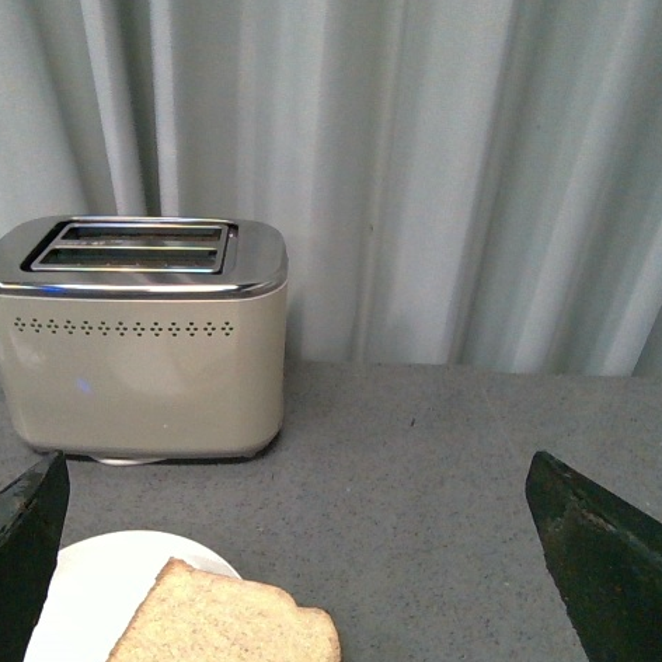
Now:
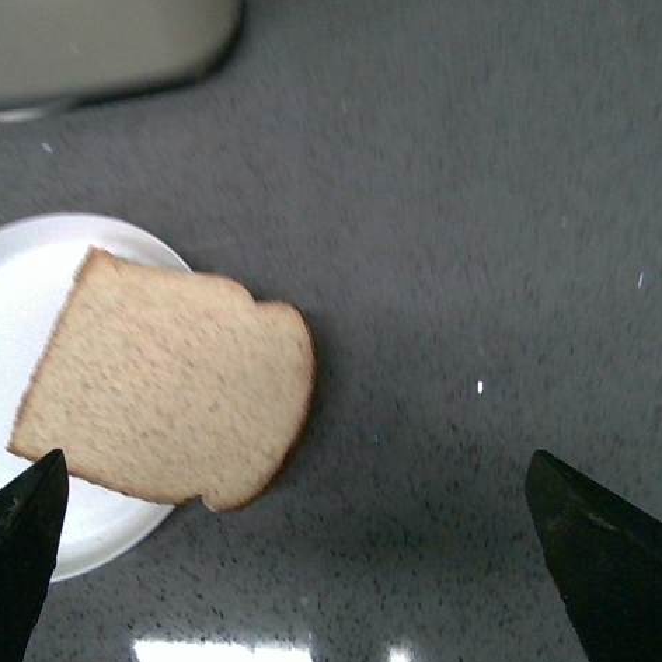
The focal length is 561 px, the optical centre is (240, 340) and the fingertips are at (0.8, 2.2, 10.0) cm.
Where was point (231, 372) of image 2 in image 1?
[278, 658]
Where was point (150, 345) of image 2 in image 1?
[214, 633]
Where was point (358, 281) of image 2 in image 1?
[364, 610]
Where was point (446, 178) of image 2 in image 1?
[422, 545]
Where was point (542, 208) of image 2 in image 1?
[490, 572]
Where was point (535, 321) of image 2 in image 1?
[497, 655]
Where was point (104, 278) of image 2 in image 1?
[179, 579]
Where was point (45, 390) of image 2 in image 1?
out of view
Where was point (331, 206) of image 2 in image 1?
[342, 554]
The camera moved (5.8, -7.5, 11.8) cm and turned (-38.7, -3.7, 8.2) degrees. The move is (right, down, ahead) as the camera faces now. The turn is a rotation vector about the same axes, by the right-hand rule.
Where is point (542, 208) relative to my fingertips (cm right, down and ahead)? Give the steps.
Match in image 1: (490, 572)
Lens distortion: too large to triangulate
Depth by eye ≈ 28.5 cm
Right of the camera ≈ 15.5 cm
Down from the camera ≈ -6.8 cm
From the fingertips = (right, down, depth) - fingertips = (15.5, -6.8, 28.5) - (0.8, 2.2, 10.0) = (14.7, -9.0, 18.5) cm
If I closed now, would that point be between the fingertips? no
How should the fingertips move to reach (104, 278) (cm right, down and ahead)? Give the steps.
Match in image 1: (179, 579)
Lens distortion: small
Corrected for the turn = (179, 579) rotated by (38.7, 3.7, -8.2) degrees = (224, 187)
Parallax in x = 224 - 104 = 120 px
Pixels from centre = 224 - 240 = -16 px
Depth = (focal length · move right - pixels from centre · move ahead) / parallax = (561 · 5.8 - (-16) · 11.8) / 120 = (3253.8 - (-188.8)) / 120 = 3442.6 / 120 = 28.7 cm
Right of the camera = (x - centre x) · depth / focal length = (104 - 240) · 28.7 / 561 = -7.0 cm
Down from the camera = (y - centre y) · depth / focal length = (278 - 340) · 28.7 / 561 = -3.2 cm
From the fingertips = (right, down, depth) - fingertips = (-7.0, -3.2, 28.7) - (0.8, 2.2, 10.0) = (-7.8, -5.4, 18.7) cm
If I closed now, would that point be between the fingertips? no
